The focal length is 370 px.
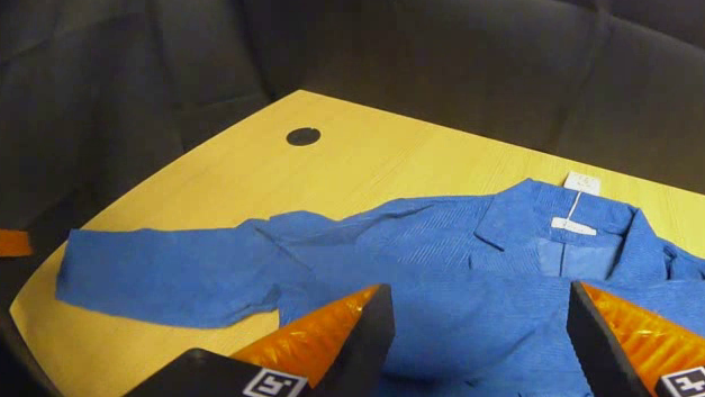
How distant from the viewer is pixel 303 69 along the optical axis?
63.9 centimetres

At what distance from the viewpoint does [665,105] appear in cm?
31.1

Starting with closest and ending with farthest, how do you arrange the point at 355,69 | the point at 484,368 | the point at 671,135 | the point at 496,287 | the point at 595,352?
the point at 595,352
the point at 484,368
the point at 496,287
the point at 671,135
the point at 355,69

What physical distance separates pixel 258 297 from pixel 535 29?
0.459 meters

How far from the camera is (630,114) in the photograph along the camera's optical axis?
353mm

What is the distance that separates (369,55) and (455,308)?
0.443 metres

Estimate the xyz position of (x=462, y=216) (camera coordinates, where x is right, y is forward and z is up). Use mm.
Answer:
(117, 374, -23)

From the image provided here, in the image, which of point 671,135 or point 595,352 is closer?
point 595,352

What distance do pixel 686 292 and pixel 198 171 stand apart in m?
0.622

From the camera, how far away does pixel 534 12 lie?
33.8 centimetres

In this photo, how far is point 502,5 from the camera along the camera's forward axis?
1.163 ft

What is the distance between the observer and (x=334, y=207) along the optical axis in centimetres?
42.2

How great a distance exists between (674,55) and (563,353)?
1.297 ft

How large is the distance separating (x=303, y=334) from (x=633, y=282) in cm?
31.4

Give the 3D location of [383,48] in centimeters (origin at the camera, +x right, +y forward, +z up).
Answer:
(3.7, 50.7, 25.6)

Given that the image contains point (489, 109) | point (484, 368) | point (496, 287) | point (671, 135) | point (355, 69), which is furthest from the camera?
point (355, 69)

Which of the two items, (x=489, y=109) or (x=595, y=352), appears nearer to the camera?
(x=595, y=352)

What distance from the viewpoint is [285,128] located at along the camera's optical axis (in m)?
0.573

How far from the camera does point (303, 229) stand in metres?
0.369

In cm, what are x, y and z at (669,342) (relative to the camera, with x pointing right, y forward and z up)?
(9.0, 7.1, -5.7)

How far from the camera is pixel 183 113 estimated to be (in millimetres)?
739

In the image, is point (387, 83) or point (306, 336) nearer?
point (306, 336)

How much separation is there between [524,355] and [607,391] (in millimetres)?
167
